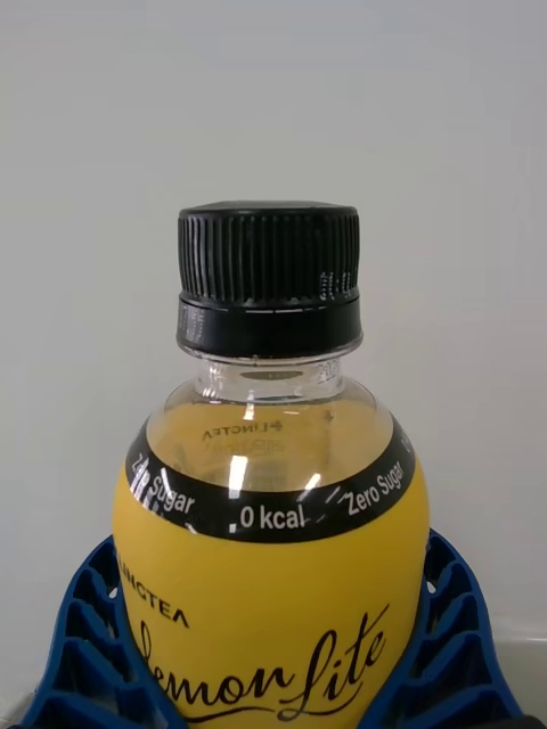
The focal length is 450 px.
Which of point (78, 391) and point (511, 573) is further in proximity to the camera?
point (78, 391)

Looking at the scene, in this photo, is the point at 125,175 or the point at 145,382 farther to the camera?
the point at 145,382

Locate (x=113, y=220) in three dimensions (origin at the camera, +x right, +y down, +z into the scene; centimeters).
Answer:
(-8.9, -8.1, 24.9)

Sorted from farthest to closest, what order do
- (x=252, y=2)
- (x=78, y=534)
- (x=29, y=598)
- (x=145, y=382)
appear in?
(x=29, y=598) > (x=78, y=534) > (x=145, y=382) > (x=252, y=2)

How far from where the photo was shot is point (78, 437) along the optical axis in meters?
0.306

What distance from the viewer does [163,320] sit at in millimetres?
262

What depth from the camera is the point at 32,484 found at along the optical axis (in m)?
0.338

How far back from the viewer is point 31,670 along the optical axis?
431 millimetres

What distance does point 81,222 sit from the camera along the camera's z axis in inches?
9.89

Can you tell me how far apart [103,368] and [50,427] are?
71 millimetres

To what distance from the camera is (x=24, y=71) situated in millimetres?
233

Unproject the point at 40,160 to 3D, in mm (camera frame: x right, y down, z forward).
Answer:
(-128, -114, 245)

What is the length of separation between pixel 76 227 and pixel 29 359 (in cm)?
9.8

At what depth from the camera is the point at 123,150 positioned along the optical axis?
0.241 metres

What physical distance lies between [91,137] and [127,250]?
0.062 m

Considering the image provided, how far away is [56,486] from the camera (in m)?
0.331
